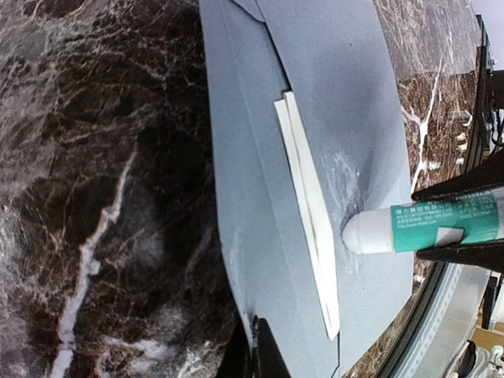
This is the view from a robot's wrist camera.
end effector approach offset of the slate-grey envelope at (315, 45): 7 centimeters
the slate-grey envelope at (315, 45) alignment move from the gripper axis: right: 3 centimeters / up: 9 centimeters
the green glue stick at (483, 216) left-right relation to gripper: right
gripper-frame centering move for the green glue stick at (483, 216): right: 10 centimeters / up: 3 centimeters
